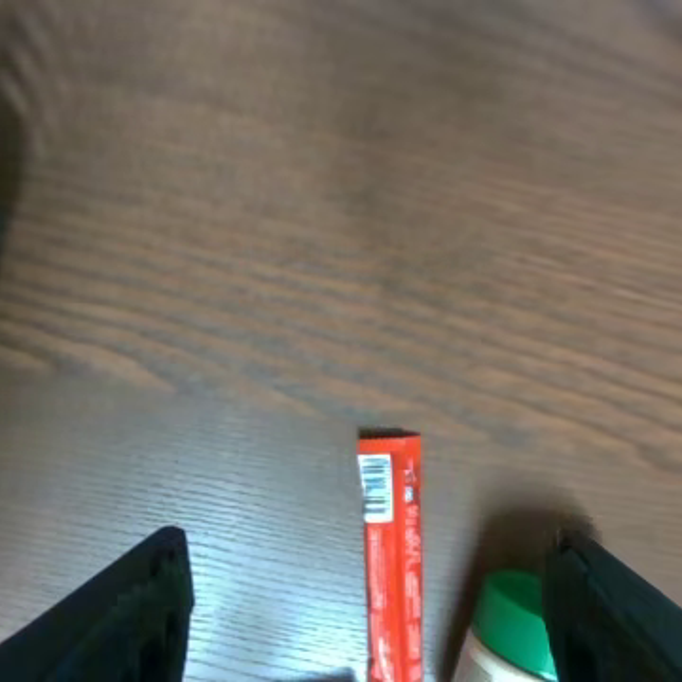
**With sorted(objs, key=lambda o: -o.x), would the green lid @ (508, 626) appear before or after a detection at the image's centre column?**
before

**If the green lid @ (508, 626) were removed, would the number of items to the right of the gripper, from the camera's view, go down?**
yes

